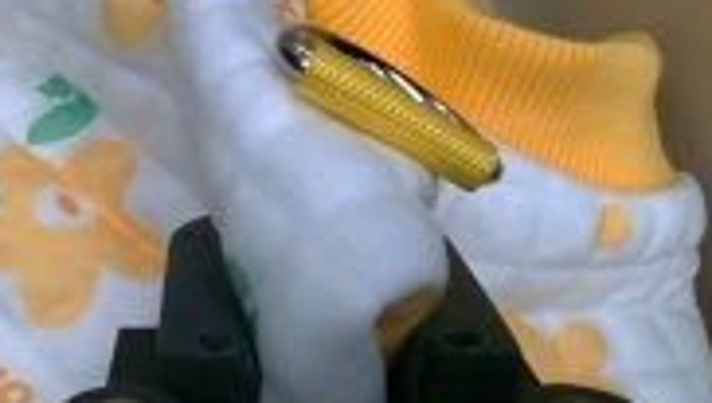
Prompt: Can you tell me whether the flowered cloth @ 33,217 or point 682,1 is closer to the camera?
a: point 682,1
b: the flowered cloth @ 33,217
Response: b

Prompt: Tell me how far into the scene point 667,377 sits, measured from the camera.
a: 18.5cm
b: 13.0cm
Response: b

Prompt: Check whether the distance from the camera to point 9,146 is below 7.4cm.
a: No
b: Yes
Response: a

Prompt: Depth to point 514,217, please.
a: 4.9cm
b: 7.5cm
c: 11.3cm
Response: c

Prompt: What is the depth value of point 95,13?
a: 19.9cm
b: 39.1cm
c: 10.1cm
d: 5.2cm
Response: c

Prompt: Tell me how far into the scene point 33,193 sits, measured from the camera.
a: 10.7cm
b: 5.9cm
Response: a

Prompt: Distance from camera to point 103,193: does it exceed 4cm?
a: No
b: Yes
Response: b

